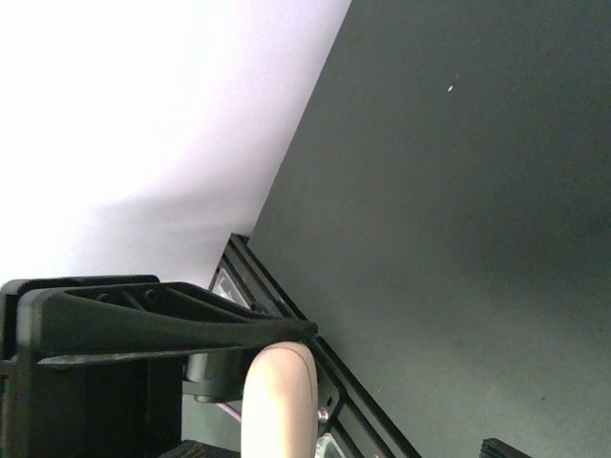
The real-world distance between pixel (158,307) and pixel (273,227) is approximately 47.5 cm.
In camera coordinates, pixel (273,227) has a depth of 64.6 cm.
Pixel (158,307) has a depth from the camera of 17.2 cm.
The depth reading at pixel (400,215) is 43.0 cm.
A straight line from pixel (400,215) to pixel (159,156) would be 40.2 cm long.
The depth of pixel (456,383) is 33.3 cm.
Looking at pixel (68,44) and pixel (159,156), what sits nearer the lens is pixel (68,44).
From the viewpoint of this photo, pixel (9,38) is 52.2 cm away.
